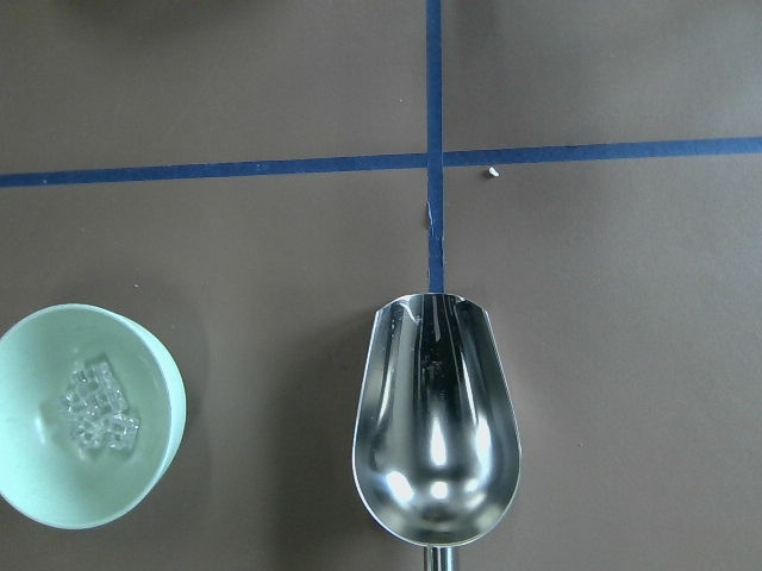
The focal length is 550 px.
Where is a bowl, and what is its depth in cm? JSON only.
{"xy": [31, 475], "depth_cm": 36.2}
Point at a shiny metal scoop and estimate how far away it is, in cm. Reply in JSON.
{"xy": [435, 440], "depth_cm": 32.9}
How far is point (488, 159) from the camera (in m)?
0.363
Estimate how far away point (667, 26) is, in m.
0.352
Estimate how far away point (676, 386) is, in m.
0.341
